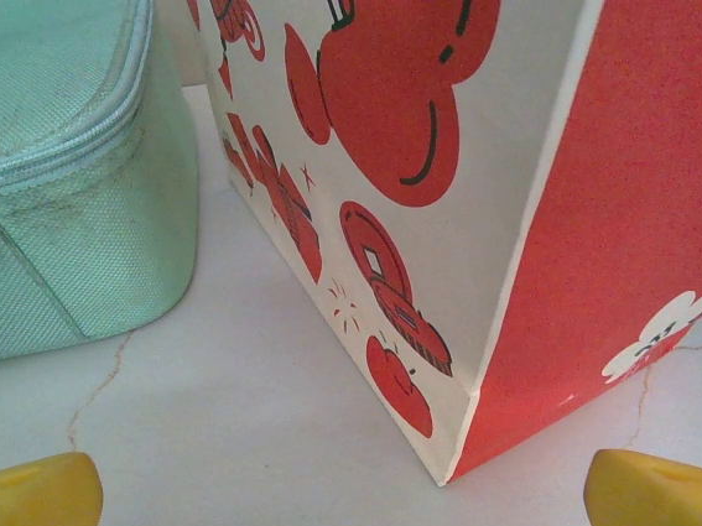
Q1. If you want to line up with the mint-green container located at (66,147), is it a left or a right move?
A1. left

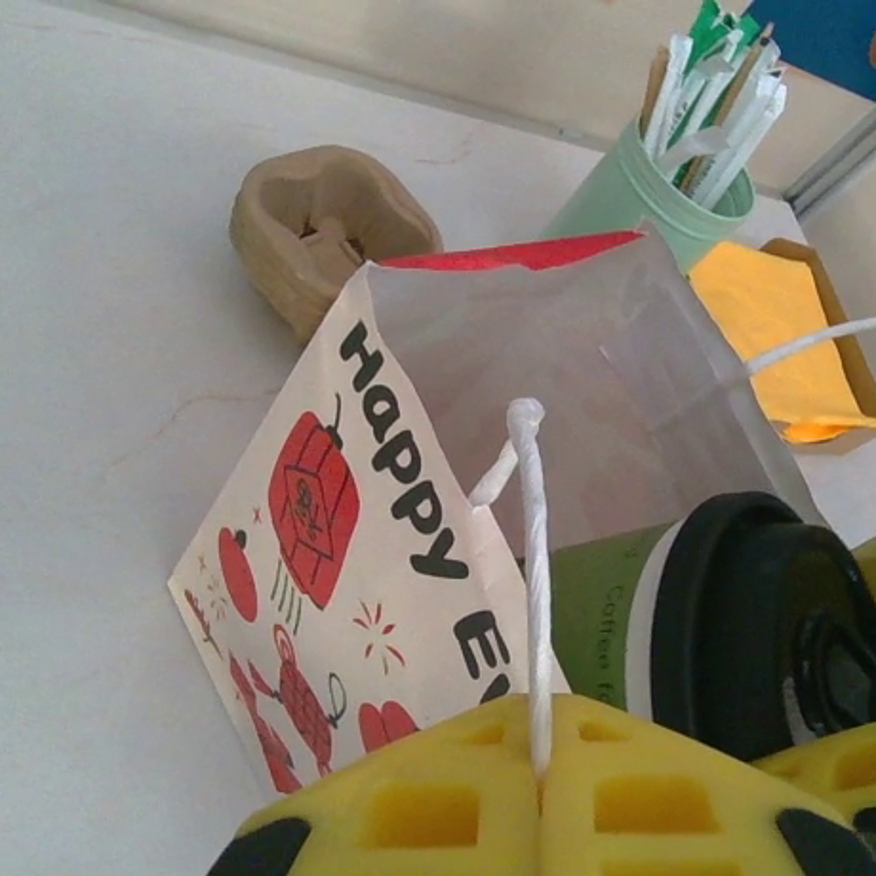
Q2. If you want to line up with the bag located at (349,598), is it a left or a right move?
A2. left

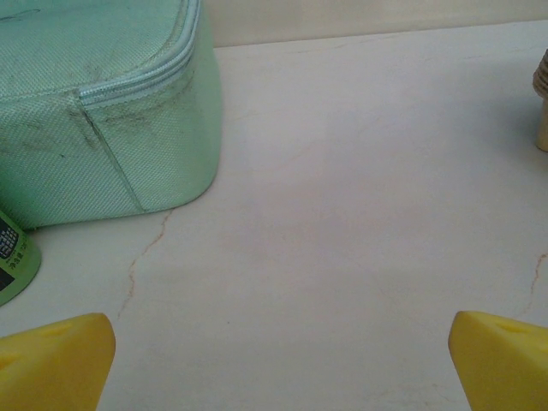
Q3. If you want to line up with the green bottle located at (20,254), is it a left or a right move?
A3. left

